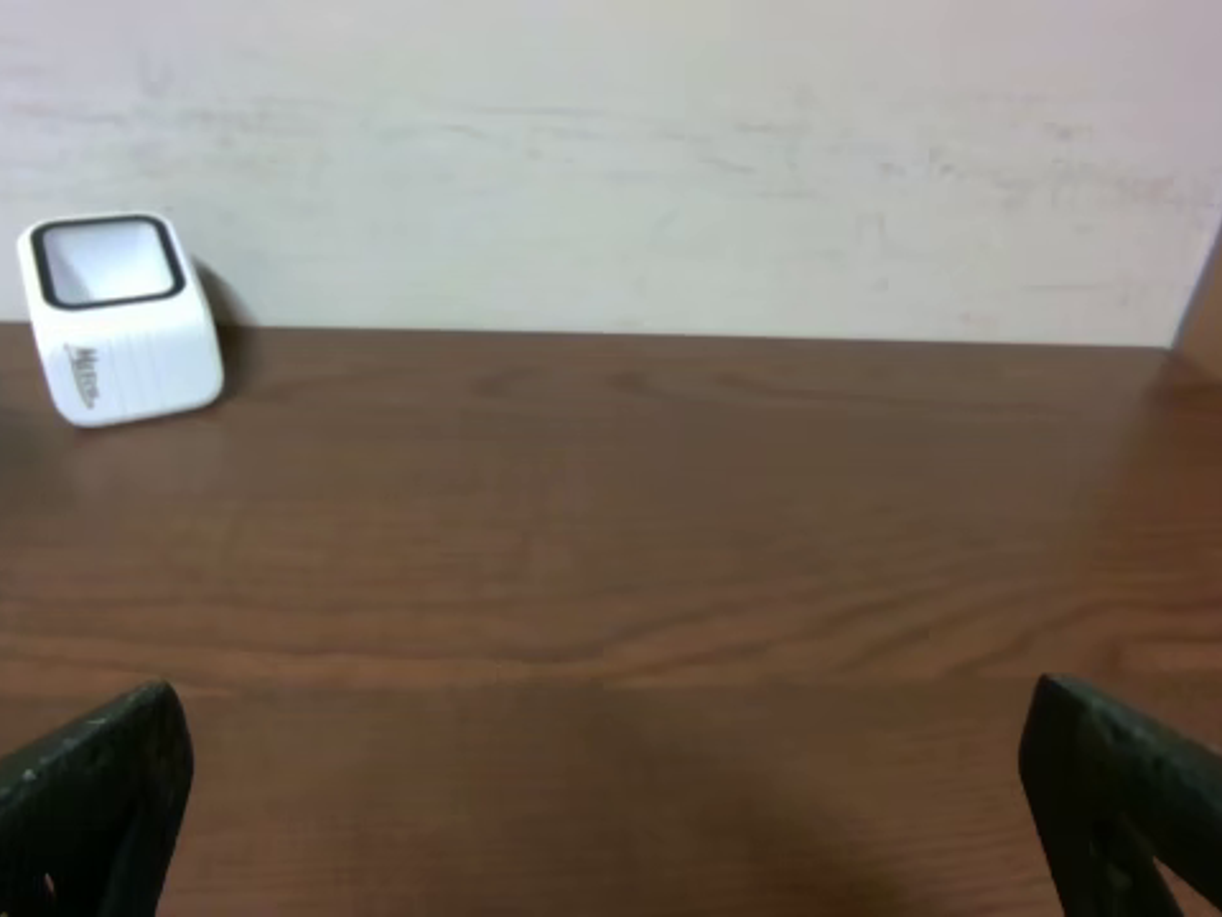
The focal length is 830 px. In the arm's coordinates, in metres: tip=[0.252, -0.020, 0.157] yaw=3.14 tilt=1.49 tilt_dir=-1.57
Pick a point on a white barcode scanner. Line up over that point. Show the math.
White barcode scanner: pixel (126, 332)
Going straight down, the gripper lands: below the picture
Error right in the picture ~ -0.251 m
Error up in the picture ~ 0.346 m
Picture right, in the arm's axes = (cos(yaw), sin(yaw)) = (cos(3.14), sin(3.14)) = (-1.000, 0.002)
Picture up, in the arm's axes = (-sin(yaw), cos(yaw)) = (-0.002, -1.000)
Move = error right * picture right + error up * picture up = -0.251 * (-1.000, 0.002) + 0.346 * (-0.002, -1.000) = (0.250, -0.347) m
New position = tip + move = (0.252, -0.020) + (0.250, -0.347) = (0.502, -0.367) m
Distance to move = sqrt(0.250**2 + (-0.347)**2) = 0.428 m
Already lined up (within 0.02 m)? 0.428 >= 0.02, so no
